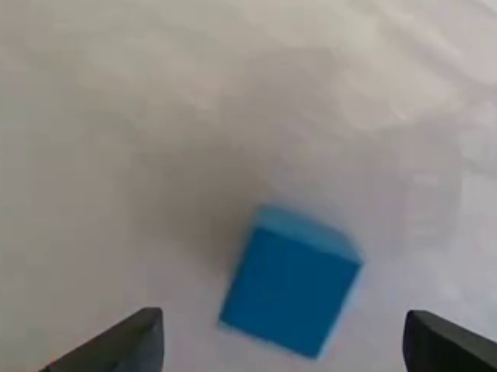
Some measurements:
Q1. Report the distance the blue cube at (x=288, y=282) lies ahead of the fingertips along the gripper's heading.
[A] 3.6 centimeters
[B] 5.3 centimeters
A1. A

